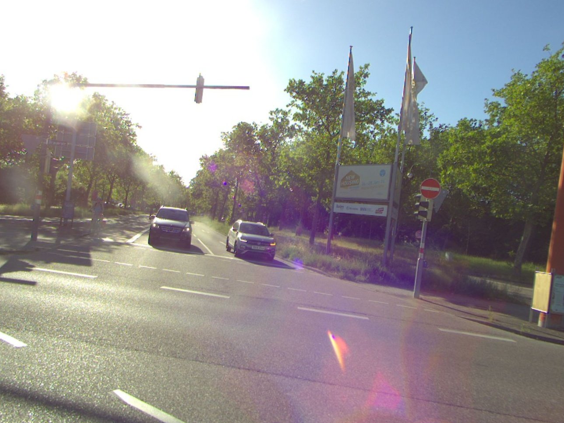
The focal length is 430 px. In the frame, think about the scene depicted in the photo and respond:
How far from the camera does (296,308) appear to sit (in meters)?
8.74

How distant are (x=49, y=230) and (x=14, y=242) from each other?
207 inches

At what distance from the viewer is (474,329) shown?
9.25 m

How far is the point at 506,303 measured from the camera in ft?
49.2

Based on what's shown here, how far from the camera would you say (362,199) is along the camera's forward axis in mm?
19656

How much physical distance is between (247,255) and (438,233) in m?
51.5

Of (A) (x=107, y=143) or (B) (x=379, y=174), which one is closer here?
(B) (x=379, y=174)

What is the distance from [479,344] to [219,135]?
35.6 meters

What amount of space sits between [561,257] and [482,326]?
9.07 feet

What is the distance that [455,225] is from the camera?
60656 mm

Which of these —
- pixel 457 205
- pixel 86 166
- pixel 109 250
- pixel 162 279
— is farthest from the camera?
pixel 86 166

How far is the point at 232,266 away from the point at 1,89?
38161 millimetres

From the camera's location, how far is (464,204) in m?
41.0

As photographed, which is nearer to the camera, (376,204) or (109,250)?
(109,250)

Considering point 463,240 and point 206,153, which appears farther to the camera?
point 463,240

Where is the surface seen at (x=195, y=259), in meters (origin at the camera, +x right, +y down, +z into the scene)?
(-3.14, 1.65, 15.39)

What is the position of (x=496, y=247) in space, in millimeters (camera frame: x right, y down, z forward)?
(25330, 4179, 53024)

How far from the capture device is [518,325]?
10.3m

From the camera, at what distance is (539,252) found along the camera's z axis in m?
47.2

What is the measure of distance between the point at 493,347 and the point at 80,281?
25.4 ft

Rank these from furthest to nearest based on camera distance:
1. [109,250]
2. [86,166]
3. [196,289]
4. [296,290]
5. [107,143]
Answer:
[86,166] > [107,143] > [109,250] > [296,290] > [196,289]

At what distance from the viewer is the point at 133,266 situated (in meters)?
11.4

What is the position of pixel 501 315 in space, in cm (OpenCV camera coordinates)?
(592, 272, 1203)
